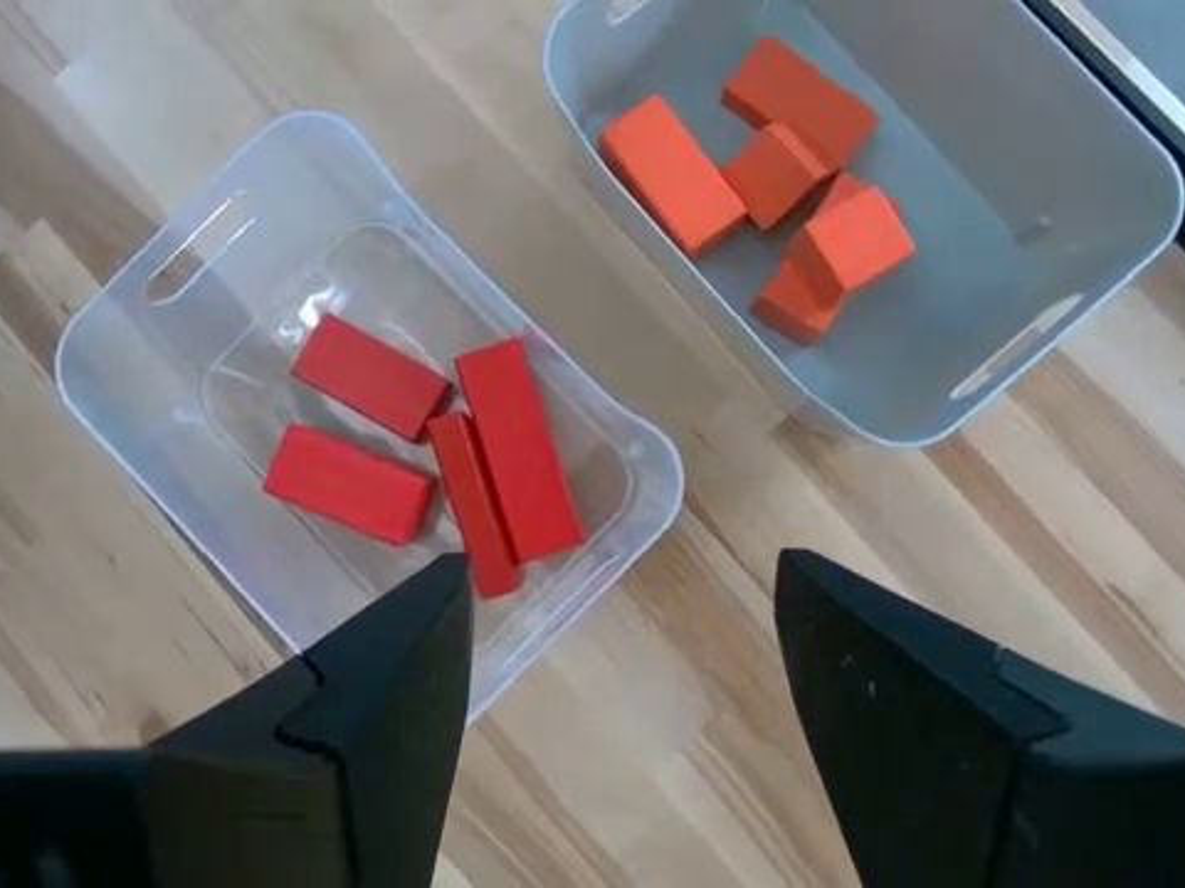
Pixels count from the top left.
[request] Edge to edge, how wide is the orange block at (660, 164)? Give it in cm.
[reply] approximately 3.2 centimeters
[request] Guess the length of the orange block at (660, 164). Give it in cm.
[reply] approximately 6.2 centimeters
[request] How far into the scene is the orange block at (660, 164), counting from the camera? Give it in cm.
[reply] approximately 32.0 centimeters
